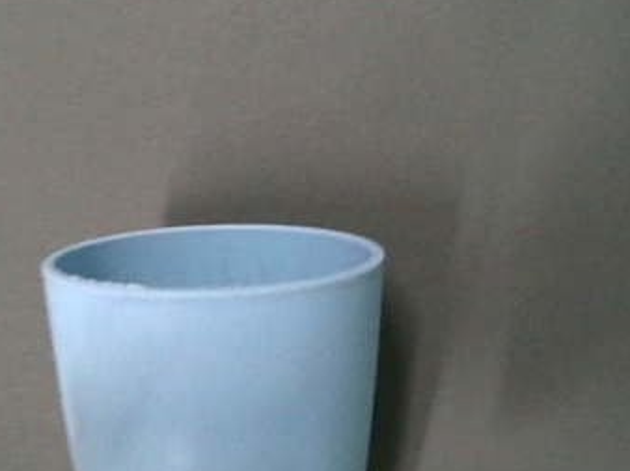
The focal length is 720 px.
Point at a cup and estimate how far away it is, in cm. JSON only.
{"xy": [220, 438], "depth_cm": 14.6}
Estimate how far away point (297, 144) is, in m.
0.206
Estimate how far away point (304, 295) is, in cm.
14.4
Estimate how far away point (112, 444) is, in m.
0.153
